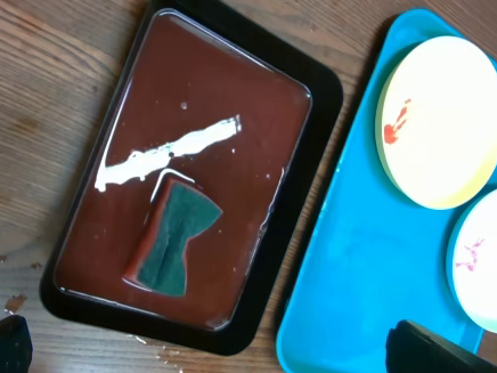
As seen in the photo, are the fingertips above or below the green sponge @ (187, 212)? below
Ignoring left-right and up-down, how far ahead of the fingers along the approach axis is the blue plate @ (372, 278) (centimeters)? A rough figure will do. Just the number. 27
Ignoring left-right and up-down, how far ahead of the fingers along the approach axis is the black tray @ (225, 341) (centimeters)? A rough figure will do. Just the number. 19
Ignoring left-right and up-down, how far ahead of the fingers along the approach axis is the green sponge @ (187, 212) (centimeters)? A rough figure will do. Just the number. 22
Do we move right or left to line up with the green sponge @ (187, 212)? left
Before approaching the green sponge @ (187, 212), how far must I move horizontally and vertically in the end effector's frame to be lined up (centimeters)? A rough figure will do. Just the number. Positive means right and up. -2, -8
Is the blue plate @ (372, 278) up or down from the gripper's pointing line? down
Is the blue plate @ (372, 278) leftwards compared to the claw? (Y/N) N
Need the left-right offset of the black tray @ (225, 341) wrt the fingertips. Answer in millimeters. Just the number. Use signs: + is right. +14
